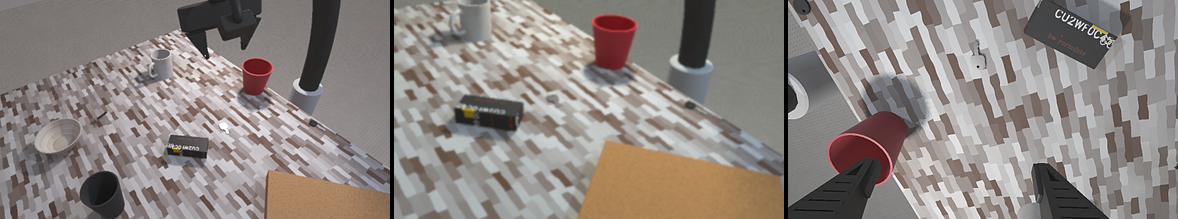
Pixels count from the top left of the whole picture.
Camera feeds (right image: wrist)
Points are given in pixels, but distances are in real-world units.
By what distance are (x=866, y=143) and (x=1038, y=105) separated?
11.13 inches

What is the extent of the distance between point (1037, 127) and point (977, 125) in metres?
0.095

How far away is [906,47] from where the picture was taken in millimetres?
350

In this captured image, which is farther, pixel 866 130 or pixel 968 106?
pixel 968 106

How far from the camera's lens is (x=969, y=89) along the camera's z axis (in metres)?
0.370

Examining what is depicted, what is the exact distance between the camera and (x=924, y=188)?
469mm

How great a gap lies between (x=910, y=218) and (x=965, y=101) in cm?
186.3

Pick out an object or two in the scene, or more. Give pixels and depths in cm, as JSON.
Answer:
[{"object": "cup", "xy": [859, 147], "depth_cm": 38.7}, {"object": "key", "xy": [977, 58], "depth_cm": 34.3}, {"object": "box", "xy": [1068, 33], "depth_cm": 29.3}]

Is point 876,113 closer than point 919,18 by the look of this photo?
No

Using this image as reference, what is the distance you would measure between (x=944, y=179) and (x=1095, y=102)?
0.954 ft

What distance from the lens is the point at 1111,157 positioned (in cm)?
40.0

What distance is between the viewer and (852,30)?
1.136 ft

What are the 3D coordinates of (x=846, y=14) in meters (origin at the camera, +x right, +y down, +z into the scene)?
(-0.187, -0.130, 0.337)

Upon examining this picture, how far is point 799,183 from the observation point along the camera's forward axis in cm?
187.5

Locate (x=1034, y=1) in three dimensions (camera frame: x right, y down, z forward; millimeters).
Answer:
(65, -136, 308)

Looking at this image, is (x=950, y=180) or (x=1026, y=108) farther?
(x=950, y=180)

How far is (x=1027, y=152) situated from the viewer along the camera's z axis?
41.0 centimetres

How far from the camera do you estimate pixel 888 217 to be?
6.400ft
